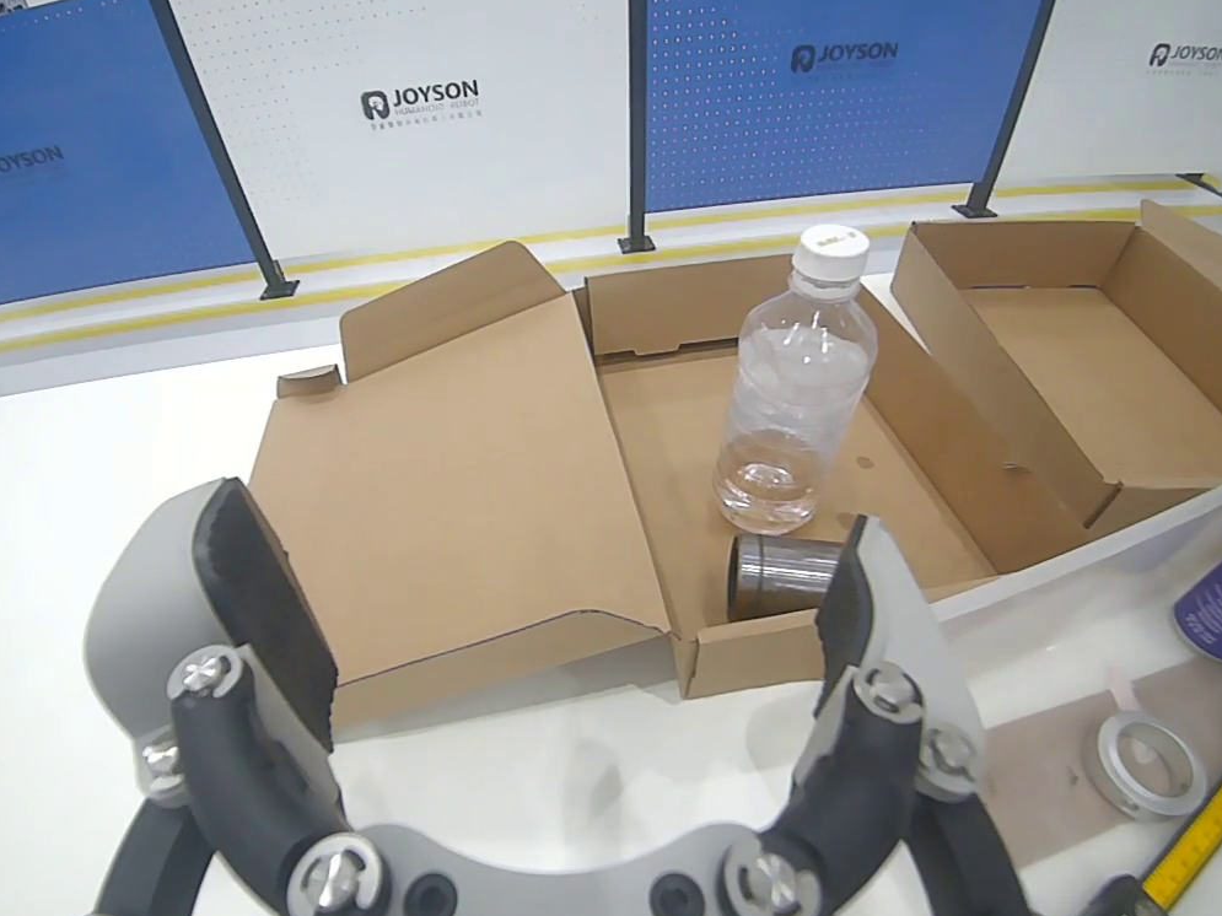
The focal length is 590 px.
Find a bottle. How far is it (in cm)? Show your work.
Position in the image: (807, 346)
Edges: (737, 359), (858, 399)
Size in the image = √((858 − 737)² + (399 − 359)²) = 127 px
Physical size ≈ 6.1 cm
Distance = focal length × physical size / size in the image = 590 × 6.1 / 127 = 28.3 cm
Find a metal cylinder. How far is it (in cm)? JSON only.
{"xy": [775, 576], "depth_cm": 29.6}
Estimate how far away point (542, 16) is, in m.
1.796
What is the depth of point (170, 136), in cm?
191.5
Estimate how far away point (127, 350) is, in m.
2.123
